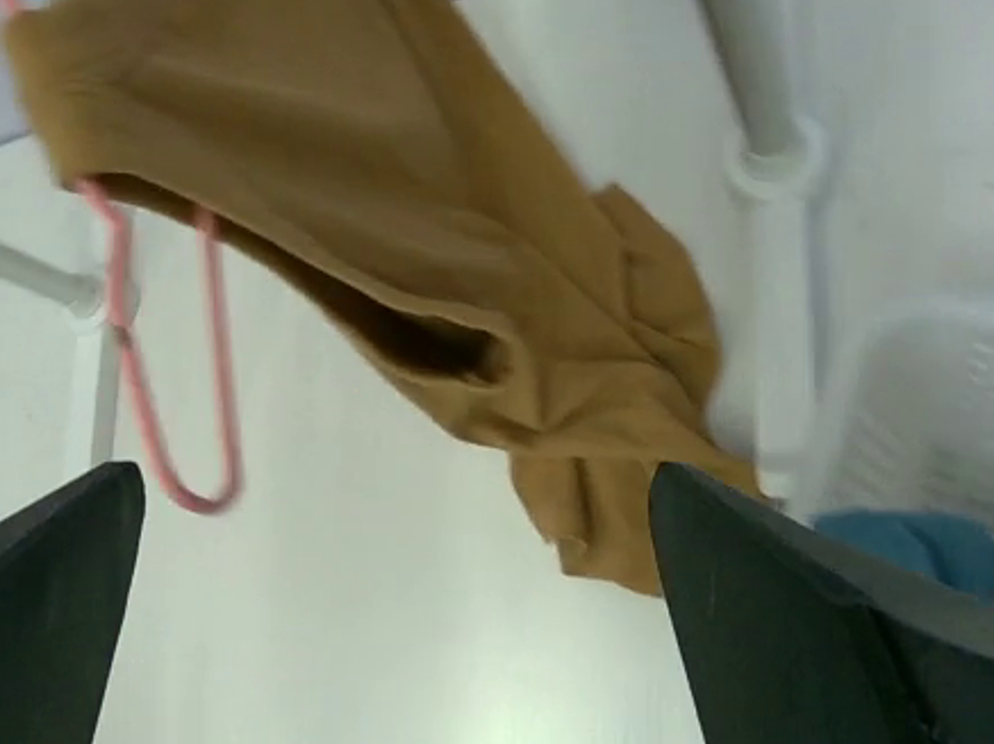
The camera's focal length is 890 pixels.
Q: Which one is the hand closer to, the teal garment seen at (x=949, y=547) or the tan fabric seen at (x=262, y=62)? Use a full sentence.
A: Of the two candidates, the teal garment and the tan fabric, the one nearest the TCP is the tan fabric.
